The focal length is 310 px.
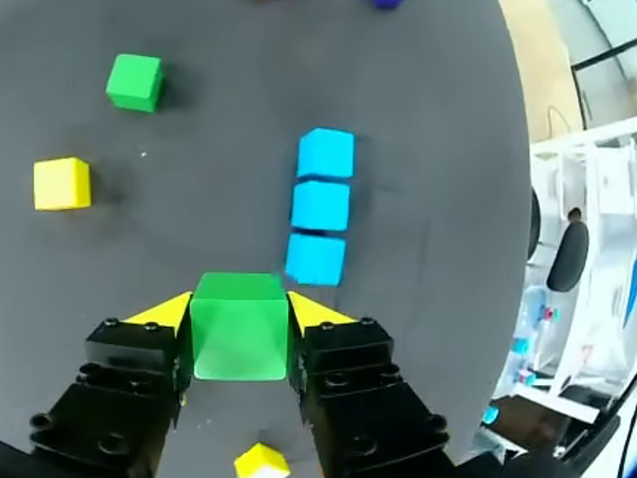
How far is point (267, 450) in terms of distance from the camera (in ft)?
0.751

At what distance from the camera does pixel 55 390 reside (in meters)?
0.164

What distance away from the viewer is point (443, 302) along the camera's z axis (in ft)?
0.944

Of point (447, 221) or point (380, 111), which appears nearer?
point (380, 111)

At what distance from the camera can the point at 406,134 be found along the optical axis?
10.12 inches

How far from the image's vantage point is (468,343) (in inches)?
12.30

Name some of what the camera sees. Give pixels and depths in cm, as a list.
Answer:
- green cube (240, 324): 9.2 cm

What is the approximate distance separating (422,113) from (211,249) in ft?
0.721

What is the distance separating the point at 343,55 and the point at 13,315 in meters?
0.350

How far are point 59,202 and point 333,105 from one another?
20.9cm

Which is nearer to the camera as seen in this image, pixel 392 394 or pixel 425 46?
pixel 392 394

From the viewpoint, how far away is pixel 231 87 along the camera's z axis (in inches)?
7.82

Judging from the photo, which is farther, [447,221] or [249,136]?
[447,221]

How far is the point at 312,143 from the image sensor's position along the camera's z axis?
199mm

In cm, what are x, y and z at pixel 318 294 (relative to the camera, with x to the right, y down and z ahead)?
(0.1, 4.3, 23.6)

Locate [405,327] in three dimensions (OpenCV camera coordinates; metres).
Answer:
(0.082, 0.082, 0.272)

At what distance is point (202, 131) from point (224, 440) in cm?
25.4

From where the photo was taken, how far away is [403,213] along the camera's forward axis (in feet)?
0.853
